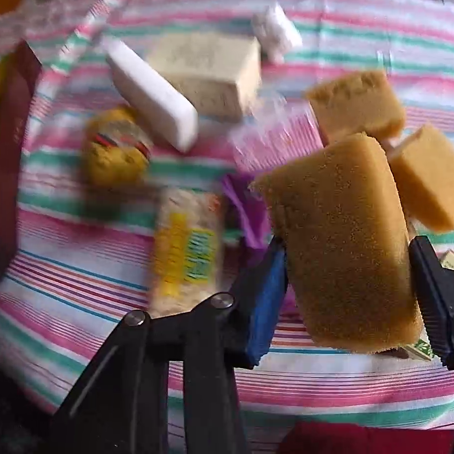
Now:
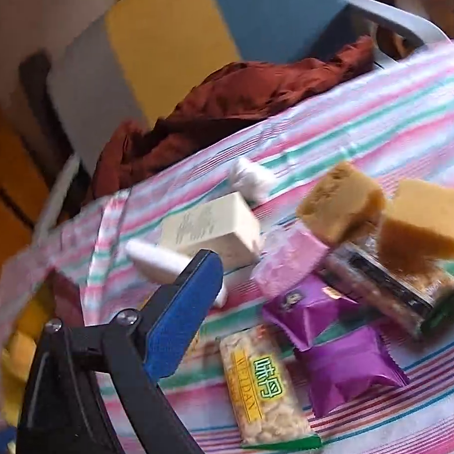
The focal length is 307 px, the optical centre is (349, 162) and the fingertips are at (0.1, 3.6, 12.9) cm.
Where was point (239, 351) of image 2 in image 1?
[181, 213]
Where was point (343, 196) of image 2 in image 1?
[365, 106]
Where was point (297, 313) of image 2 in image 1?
[262, 204]
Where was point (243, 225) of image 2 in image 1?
[246, 78]
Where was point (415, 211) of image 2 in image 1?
[425, 162]
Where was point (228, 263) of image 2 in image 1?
[208, 108]
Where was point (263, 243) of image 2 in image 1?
[256, 106]
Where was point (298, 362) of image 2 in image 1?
[240, 254]
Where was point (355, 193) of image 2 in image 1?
[378, 111]
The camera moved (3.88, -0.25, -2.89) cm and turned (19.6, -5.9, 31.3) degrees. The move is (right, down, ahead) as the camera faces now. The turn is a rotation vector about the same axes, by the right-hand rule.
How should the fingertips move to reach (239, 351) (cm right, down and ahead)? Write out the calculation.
Same point in image 1: (181, 213)
Lens distortion: too large to triangulate
Estimated depth ≈ 19.6 cm
Right of the camera ≈ -8.6 cm
Down from the camera ≈ 14.8 cm
Offset = (right, down, depth) − fingertips = (-8.6, 14.8, 19.6) − (0.1, 3.6, 12.9) = (-8.7, 11.2, 6.7) cm
Between the fingers? no
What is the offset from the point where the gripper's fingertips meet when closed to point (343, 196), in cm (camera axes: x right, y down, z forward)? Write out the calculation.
Same point in image 1: (365, 106)
Lens distortion: small
With the camera's turn undone = (365, 106) rotated by (-19.6, 5.9, -31.3) degrees = (392, 198)
Shift in x = 392 − 343 = 49 px
Pixels from centre = 392 − 349 = 43 px
Depth = (focal length × move right − pixels from centre × move ahead) ÷ shift = (307 × 3.88 − 43 × (-2.89)) ÷ 49 = (1191.16 − (-124.27)) ÷ 49 = 1315.43 ÷ 49 = 26.8 cm
Right of the camera = (x − centre x) × depth ÷ focal length = (343 − 349) × 26.8 ÷ 307 = -0.5 cm
Down from the camera = (y − centre y) × depth ÷ focal length = (196 − 162) × 26.8 ÷ 307 = 3.0 cm
Offset = (right, down, depth) − fingertips = (-0.5, 3.0, 26.8) − (0.1, 3.6, 12.9) = (-0.6, -0.6, 13.9) cm
Between the fingers? no
